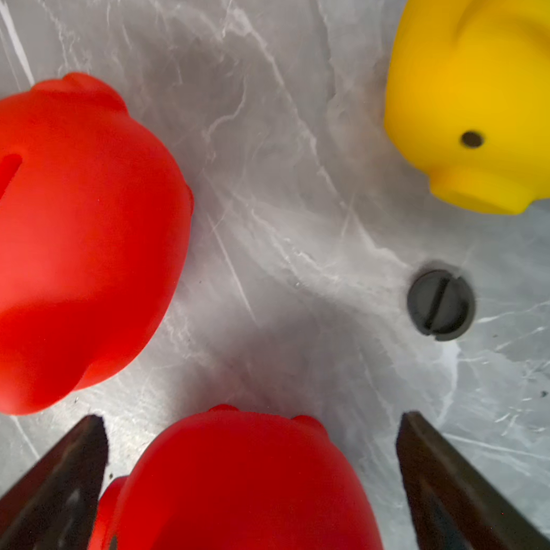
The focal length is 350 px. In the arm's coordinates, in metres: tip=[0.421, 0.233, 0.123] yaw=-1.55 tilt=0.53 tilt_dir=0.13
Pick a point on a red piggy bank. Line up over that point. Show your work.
Red piggy bank: at (239, 481)
Going straight down, the gripper lands at: (266, 340)
Error right in the picture ≈ -0.008 m
Error up in the picture ≈ -0.029 m
Picture right, in the arm's axes = (cos(yaw), sin(yaw)) = (cos(-1.55), sin(-1.55)) = (0.021, -1.000)
Picture up, in the arm's axes = (-sin(yaw), cos(yaw)) = (1.000, 0.021)
Move = error right · picture right + error up · picture up = -0.008 · (0.021, -1.000) + (-0.029) · (1.000, 0.021) = (-0.029, 0.007) m
Goal = tip + move = (0.421, 0.233) + (-0.029, 0.007) = (0.392, 0.240) m
Distance to move = √((-0.029)² + 0.007²) = 0.030 m
Lined up before the move (within 0.02 m)? 0.030 ≥ 0.02, so no
